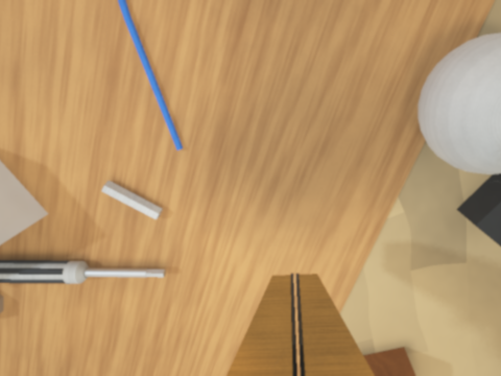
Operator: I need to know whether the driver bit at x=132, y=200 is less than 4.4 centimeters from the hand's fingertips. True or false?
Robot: false
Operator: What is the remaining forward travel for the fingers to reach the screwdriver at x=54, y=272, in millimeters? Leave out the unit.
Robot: 55
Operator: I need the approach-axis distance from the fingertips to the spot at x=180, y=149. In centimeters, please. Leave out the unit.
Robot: 6.7
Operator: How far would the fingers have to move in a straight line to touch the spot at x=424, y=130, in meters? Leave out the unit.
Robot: 0.088
